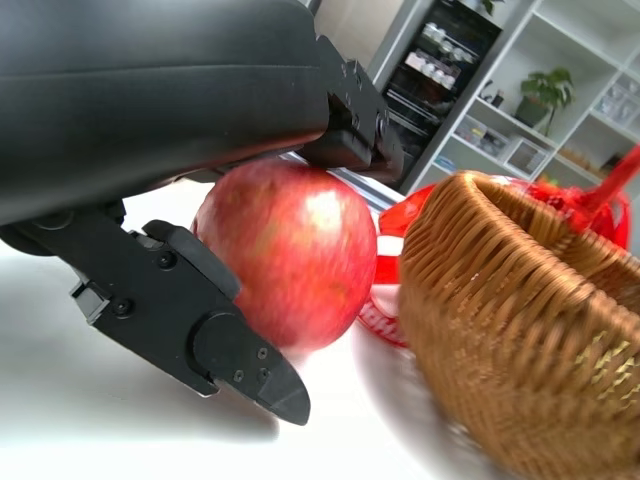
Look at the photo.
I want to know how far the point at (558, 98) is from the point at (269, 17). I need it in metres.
approx. 3.824 metres

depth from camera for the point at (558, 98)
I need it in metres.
approx. 3.194 metres

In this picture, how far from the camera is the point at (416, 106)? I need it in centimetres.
approx. 298.8 centimetres

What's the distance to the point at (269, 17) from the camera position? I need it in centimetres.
approx. 7.1 centimetres

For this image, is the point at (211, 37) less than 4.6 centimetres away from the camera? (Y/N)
N

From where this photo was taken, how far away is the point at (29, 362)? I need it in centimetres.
approx. 10.5 centimetres

